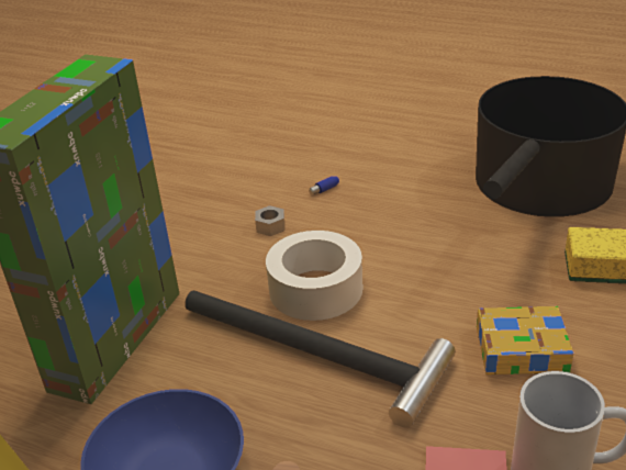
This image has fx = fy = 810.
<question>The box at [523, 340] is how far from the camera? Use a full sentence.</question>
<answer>The camera is separated from the box at [523, 340] by 85.4 cm.</answer>
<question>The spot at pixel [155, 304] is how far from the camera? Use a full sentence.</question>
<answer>The camera is separated from the spot at pixel [155, 304] by 94.7 cm.</answer>
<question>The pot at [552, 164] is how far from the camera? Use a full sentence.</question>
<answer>The camera is separated from the pot at [552, 164] by 104.0 cm.</answer>
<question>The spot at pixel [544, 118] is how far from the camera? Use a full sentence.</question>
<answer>The camera is separated from the spot at pixel [544, 118] by 121.4 cm.</answer>
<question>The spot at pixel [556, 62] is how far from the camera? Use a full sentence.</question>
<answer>The camera is separated from the spot at pixel [556, 62] by 149.4 cm.</answer>
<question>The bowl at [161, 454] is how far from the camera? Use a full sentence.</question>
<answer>The camera is separated from the bowl at [161, 454] by 79.1 cm.</answer>
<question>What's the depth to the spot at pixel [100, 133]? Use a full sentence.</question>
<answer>The spot at pixel [100, 133] appears at a camera distance of 79.4 cm.</answer>
